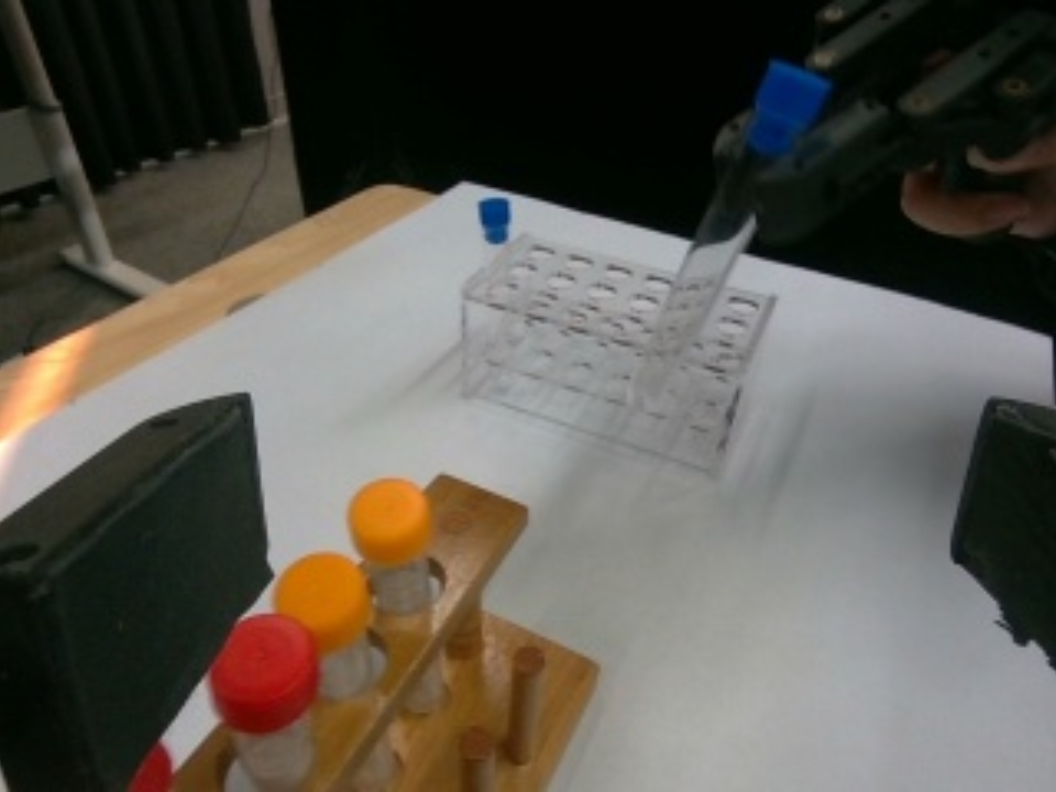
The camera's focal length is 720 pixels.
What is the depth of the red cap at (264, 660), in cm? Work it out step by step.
Actual size ≈ 2.2 cm
Opposite edges: (264, 615), (264, 730)
Size in the image = 730 - 615 = 115 px
Distance from the camera = focal length × actual size / size in the image = 720 × 2.2 / 115 = 13.8 cm
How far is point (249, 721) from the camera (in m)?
0.137
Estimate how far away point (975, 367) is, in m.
0.472
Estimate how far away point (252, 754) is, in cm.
15.0
